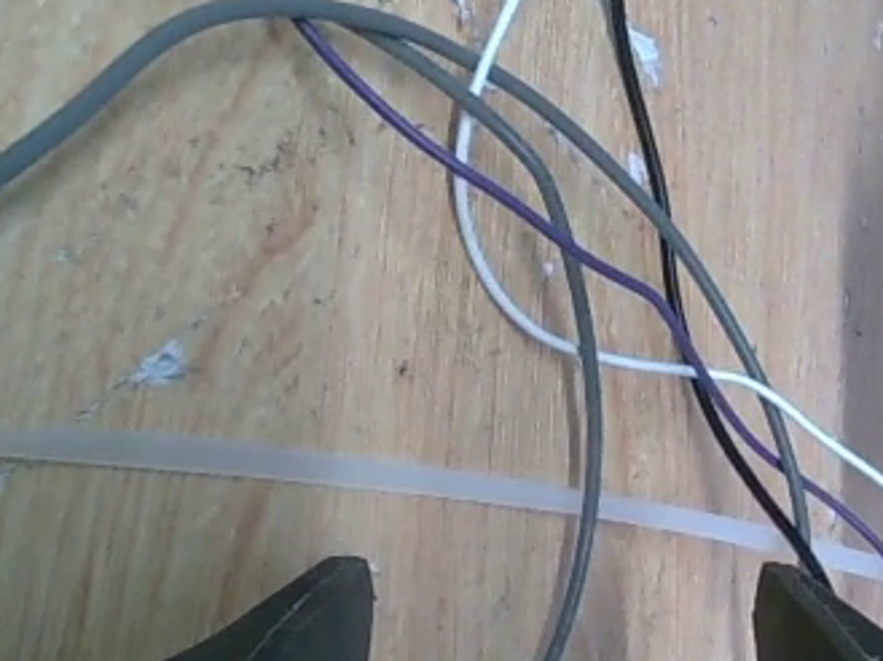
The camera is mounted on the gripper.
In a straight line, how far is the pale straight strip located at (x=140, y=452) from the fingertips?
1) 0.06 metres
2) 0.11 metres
1
